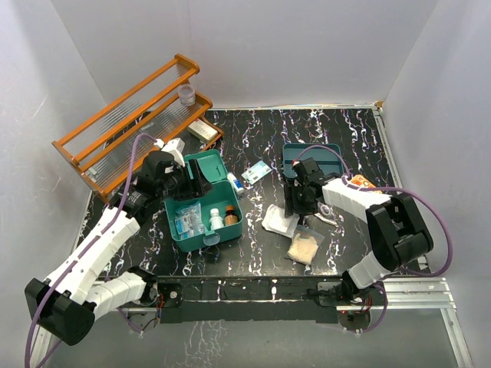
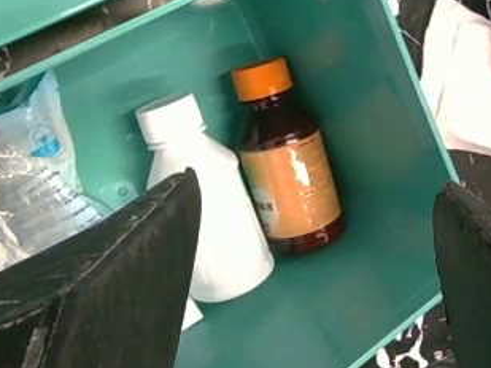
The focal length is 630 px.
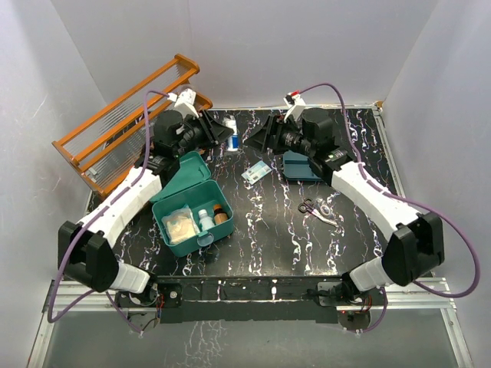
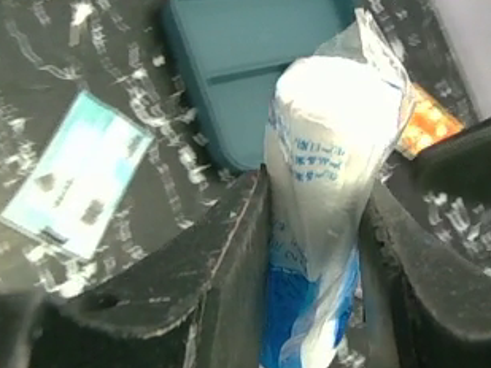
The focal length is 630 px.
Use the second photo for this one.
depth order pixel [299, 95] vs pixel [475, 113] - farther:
Pixel [475, 113].
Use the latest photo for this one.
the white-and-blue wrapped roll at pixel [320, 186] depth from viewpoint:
126 mm.
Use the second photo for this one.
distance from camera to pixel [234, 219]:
307 mm.
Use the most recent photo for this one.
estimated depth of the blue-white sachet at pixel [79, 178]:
419 mm.
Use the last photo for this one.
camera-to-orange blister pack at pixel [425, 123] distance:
640 mm.
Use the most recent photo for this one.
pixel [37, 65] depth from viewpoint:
422 mm.
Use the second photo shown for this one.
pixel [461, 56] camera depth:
390 mm.
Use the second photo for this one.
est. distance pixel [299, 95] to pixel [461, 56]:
135 mm.
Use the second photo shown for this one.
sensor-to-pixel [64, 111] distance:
309 mm.
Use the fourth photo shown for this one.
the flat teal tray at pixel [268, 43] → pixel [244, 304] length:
465 mm.
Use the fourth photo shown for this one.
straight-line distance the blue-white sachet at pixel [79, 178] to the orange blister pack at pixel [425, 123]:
373 mm.
